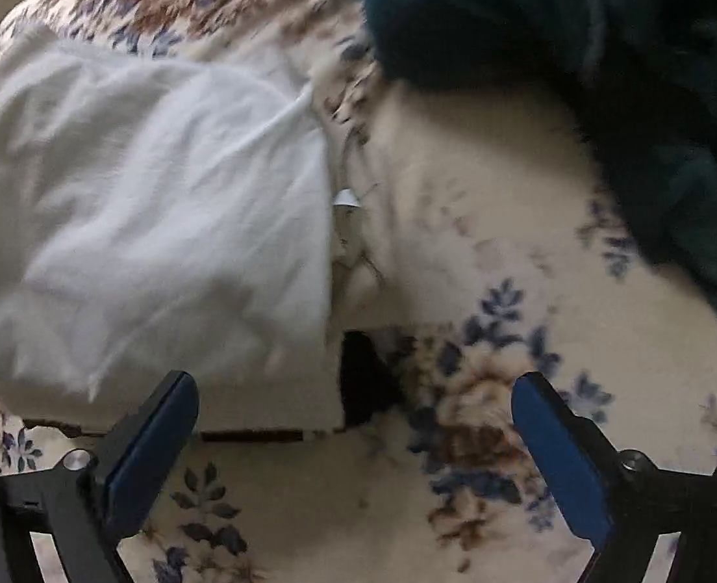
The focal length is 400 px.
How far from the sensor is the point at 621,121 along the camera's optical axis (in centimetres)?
33.6

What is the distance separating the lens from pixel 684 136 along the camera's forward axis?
0.287 metres

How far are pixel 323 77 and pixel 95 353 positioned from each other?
15.48 inches

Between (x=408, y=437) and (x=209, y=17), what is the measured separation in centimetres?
63.8

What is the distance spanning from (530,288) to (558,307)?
0.113ft

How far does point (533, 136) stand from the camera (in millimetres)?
409

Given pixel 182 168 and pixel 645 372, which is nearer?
pixel 182 168

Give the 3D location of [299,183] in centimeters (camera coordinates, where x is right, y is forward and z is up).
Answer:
(-3.5, 22.9, 6.3)

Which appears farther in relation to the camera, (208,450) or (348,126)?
(348,126)

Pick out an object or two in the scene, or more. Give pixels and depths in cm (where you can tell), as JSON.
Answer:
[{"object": "bulky dark teal blanket", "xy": [616, 15]}, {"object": "floral bedspread", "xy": [486, 503], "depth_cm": 31.4}, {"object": "white garment", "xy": [129, 210]}]

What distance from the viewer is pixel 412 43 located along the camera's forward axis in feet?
1.208

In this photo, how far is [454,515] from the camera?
1.030 ft

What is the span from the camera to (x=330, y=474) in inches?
13.06

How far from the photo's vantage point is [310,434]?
34.1 centimetres

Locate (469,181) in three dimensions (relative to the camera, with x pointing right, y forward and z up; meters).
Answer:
(0.117, 0.397, 0.114)

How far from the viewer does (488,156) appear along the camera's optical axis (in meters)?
0.404

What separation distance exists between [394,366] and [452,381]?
54 millimetres
